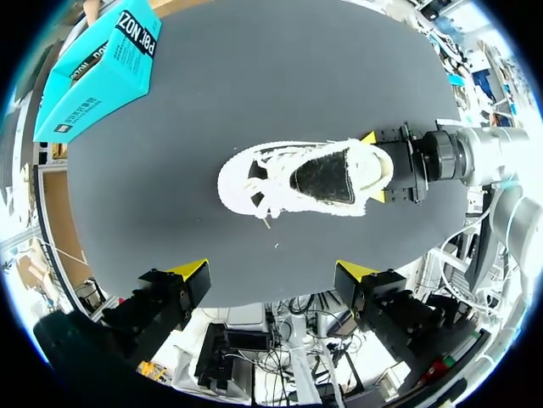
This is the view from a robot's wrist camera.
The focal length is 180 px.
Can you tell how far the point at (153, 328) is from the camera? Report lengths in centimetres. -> 4.6
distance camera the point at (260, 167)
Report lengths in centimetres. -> 21.0
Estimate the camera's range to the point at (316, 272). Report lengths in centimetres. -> 30.2
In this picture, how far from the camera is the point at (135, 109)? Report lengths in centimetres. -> 23.7
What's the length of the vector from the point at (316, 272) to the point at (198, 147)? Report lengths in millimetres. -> 294
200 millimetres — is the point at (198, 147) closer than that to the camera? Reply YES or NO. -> NO
